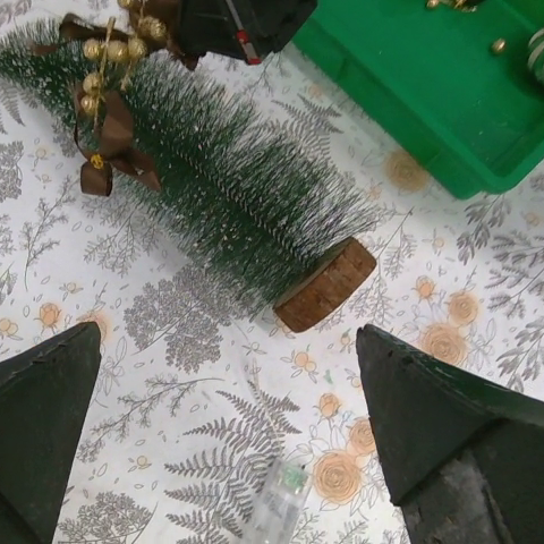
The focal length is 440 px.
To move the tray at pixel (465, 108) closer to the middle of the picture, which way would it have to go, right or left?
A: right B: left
B: left

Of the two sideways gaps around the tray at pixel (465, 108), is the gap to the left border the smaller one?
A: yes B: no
B: no

